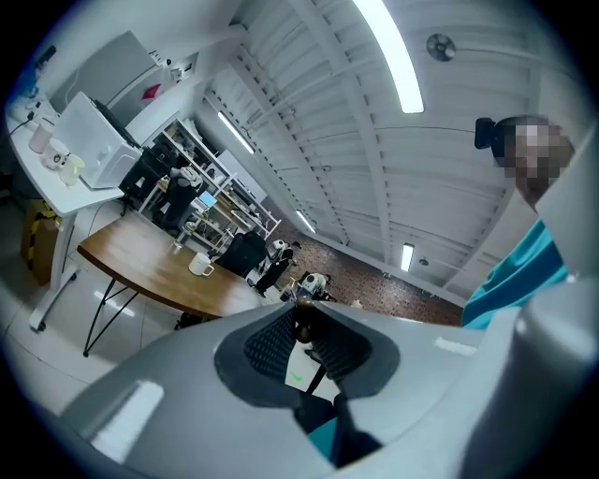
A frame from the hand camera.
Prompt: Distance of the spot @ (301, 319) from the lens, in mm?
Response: 95

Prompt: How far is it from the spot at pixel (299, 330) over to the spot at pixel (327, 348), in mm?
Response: 24

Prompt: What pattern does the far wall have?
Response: reddish-brown brick

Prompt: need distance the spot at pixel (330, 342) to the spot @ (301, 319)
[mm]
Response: 27

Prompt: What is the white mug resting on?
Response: the wooden table

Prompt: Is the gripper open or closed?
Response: open

